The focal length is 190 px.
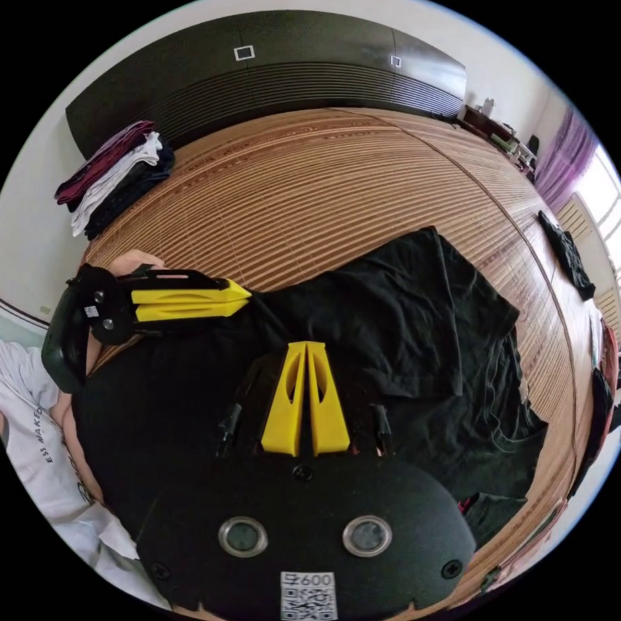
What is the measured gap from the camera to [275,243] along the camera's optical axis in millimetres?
383

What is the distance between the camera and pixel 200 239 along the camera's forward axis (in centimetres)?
39.8

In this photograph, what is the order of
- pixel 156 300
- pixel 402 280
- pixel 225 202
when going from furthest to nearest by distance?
1. pixel 225 202
2. pixel 402 280
3. pixel 156 300

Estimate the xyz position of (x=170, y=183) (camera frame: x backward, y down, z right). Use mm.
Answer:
(-511, -500, -526)

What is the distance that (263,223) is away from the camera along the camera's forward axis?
404mm

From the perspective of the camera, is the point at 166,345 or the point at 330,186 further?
the point at 330,186

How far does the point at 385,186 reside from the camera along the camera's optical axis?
0.448 metres

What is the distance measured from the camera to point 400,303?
0.325m

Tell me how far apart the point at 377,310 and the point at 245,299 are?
0.229 metres

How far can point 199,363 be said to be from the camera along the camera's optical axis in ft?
0.952

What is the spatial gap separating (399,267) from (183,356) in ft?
1.458

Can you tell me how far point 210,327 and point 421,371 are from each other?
37.7 centimetres

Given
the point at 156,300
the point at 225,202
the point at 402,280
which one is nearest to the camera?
the point at 156,300

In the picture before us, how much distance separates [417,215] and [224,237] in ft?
1.557

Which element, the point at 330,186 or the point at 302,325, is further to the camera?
the point at 330,186

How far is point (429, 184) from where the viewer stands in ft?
1.512

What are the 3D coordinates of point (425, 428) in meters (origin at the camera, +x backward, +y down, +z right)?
(-0.246, 0.194, 0.197)

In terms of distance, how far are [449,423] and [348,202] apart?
0.520m

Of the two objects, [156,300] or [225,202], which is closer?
[156,300]

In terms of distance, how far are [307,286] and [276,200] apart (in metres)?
0.263

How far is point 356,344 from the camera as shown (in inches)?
11.79

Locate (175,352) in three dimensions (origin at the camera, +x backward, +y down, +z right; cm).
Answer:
(-29.5, 7.5, -25.3)

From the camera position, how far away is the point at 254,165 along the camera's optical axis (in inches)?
19.42
